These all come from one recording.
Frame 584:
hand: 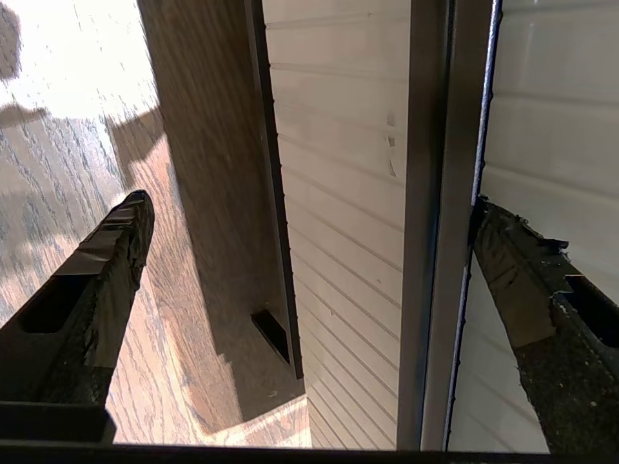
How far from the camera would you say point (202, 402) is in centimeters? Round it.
Roughly 47 cm.
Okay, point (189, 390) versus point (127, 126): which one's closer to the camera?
Point (127, 126).
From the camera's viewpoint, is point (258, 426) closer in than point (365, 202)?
No.
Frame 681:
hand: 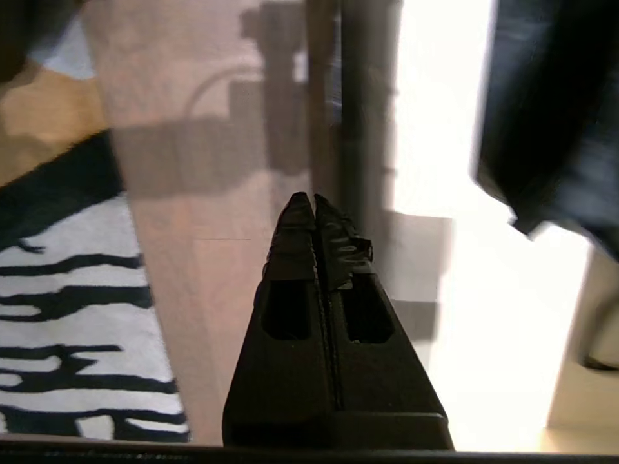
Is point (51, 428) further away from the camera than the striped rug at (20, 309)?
Yes.
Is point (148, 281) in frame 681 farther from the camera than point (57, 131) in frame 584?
Yes.
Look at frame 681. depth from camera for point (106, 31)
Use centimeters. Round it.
Roughly 49 cm.
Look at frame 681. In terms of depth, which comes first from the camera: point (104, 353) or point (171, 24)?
Point (171, 24).
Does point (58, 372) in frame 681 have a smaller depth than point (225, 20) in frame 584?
No.
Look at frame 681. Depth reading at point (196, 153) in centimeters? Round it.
Roughly 55 cm.
